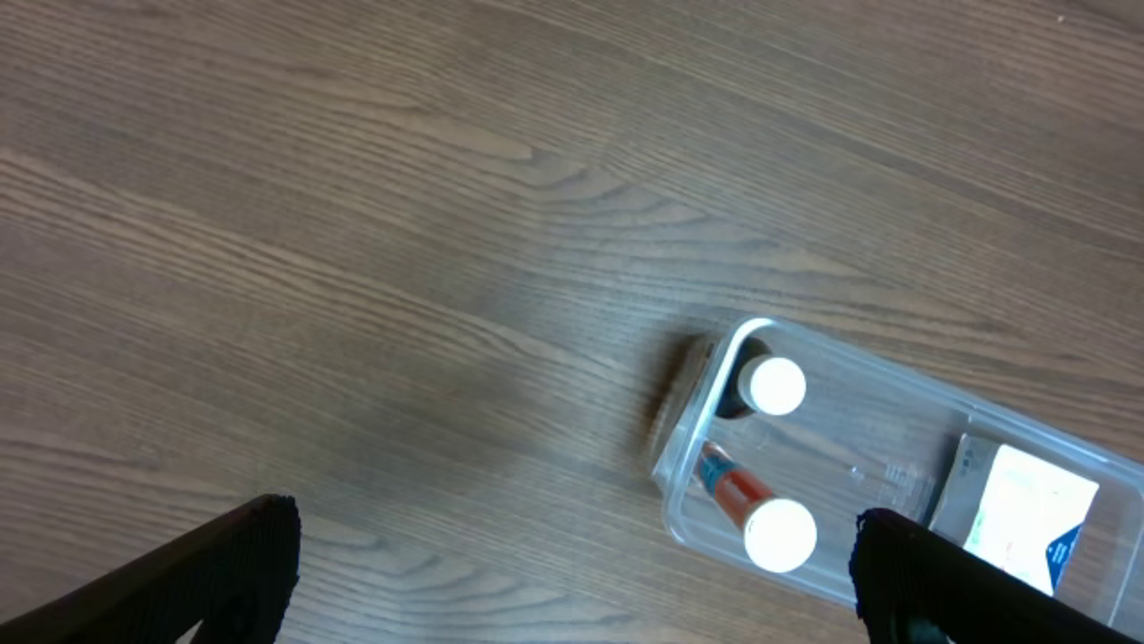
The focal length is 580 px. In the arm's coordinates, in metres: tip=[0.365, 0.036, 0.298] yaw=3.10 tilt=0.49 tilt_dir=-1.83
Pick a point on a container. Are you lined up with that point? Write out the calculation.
Container: pixel (851, 455)
Where the gripper would land: (522, 383)
Gap right in the image: about 0.237 m
Gap up in the image: about -0.053 m
Image right, in the arm's axes = (cos(yaw), sin(yaw)) = (cos(3.10), sin(3.10)) = (-0.999, 0.042)
Image up, in the arm's axes = (-sin(yaw), cos(yaw)) = (-0.042, -0.999)
Move = gap right * image right + gap up * image up = 0.237 * (-0.999, 0.042) + (-0.053) * (-0.042, -0.999) = (-0.235, 0.063) m
Target = tip + move = (0.365, 0.036) + (-0.235, 0.063) = (0.130, 0.099) m
Length of the move = sqrt((-0.235)^2 + 0.063^2) = 0.243 m
Lined up (within 0.02 m)? 0.243 >= 0.02, so no
